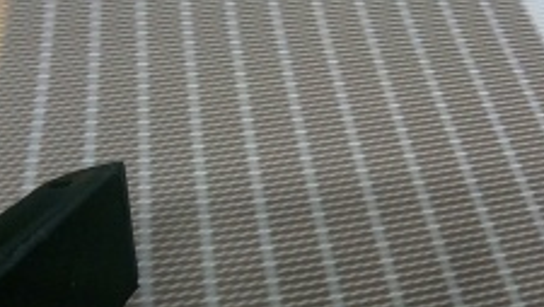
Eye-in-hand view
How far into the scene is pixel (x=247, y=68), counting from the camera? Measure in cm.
I'd estimate 14.5 cm.
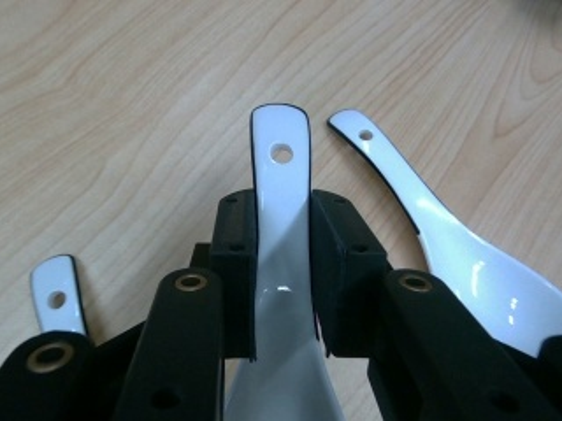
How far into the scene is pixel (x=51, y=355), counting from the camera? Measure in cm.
I'd estimate 5.7 cm.
